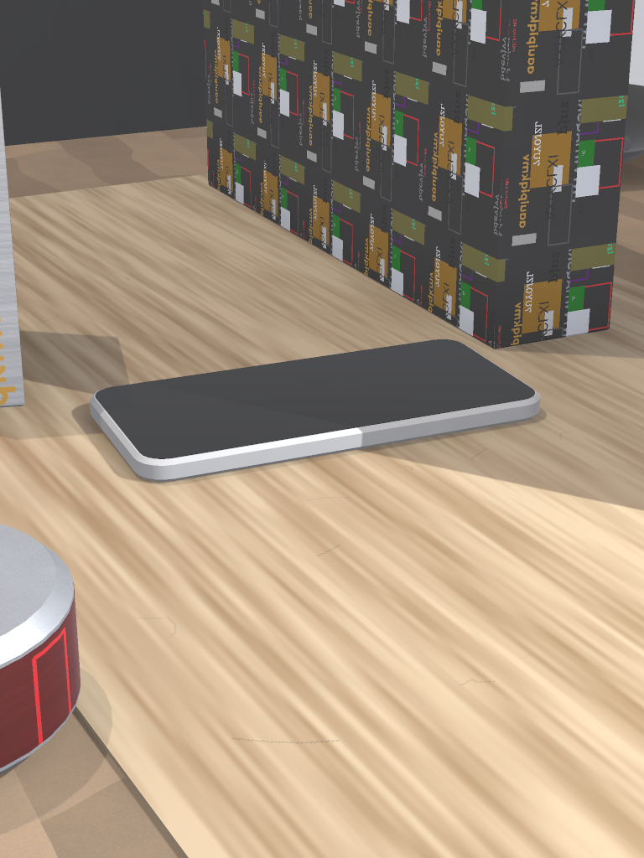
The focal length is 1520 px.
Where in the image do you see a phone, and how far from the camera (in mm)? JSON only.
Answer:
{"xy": [307, 408], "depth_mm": 538}

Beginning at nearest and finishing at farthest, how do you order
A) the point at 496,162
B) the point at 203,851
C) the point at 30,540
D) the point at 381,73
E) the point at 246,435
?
the point at 203,851, the point at 30,540, the point at 246,435, the point at 496,162, the point at 381,73

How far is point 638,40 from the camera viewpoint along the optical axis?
3739 mm

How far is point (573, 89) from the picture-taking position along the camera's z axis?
23.29 inches

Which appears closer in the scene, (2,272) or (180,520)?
(180,520)

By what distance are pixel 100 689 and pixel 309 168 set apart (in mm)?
414

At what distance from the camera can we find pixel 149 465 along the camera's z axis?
0.497 meters

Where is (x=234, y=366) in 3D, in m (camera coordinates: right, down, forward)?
(-0.035, -0.025, 0.601)

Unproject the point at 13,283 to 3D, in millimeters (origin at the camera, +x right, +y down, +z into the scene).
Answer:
(-110, -52, 543)

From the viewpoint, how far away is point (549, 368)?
59.9cm

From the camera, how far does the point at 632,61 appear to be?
12.343 feet

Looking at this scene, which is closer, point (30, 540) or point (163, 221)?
point (30, 540)

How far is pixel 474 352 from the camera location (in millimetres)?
592

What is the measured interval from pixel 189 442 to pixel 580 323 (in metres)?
0.202

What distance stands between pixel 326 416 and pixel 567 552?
4.43 inches

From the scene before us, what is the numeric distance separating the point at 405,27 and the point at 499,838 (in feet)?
1.320

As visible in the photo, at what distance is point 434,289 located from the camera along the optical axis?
2.147 ft

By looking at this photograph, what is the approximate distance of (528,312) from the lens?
62.0 cm
